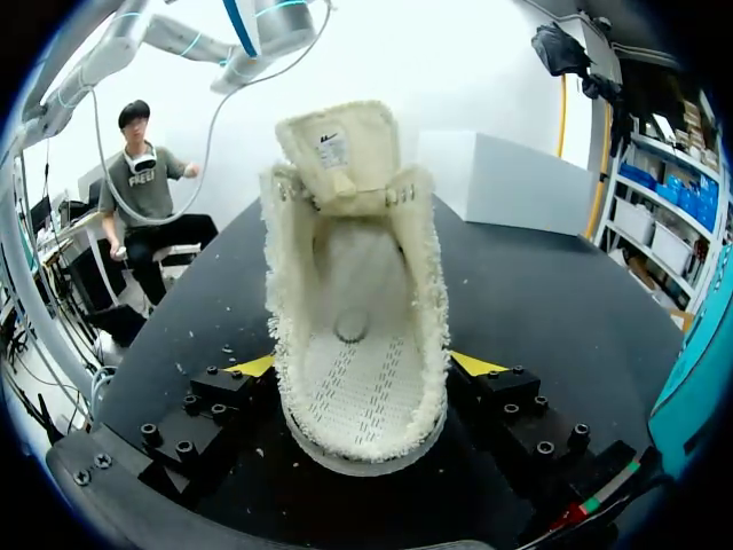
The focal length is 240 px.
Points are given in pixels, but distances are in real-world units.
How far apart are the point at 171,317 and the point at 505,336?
26.3 cm

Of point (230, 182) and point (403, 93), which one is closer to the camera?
point (403, 93)

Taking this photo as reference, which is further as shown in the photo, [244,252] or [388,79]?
[388,79]

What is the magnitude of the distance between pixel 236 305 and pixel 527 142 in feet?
6.591

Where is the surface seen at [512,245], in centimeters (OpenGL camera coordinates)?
(19.7, 3.6, -28.8)

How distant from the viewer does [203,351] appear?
0.420 feet

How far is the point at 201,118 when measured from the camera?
1089 millimetres

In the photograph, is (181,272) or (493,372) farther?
(181,272)

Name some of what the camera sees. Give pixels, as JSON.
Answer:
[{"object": "sneaker", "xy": [356, 322]}]

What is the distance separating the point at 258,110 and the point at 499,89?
5.327ft

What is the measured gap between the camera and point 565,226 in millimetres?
355

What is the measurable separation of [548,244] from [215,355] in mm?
432

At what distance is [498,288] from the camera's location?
0.665 ft

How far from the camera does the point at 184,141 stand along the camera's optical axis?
3.748ft

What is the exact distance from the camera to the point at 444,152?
16.35 inches

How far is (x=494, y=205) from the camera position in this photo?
1.120 feet

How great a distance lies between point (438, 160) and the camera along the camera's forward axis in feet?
1.508

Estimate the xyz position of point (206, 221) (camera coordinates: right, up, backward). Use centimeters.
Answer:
(-89.0, 27.9, -110.5)
